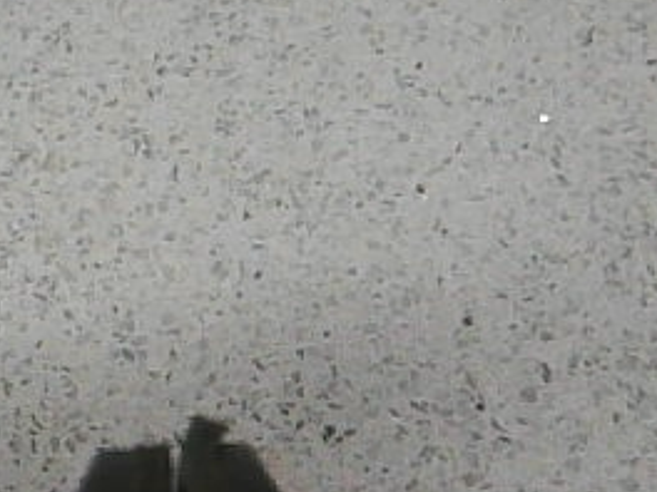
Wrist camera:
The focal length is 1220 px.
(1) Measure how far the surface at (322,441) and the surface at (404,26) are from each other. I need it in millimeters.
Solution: 107
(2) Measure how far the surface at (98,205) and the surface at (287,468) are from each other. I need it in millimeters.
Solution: 76
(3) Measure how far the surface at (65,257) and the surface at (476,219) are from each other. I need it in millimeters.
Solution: 96
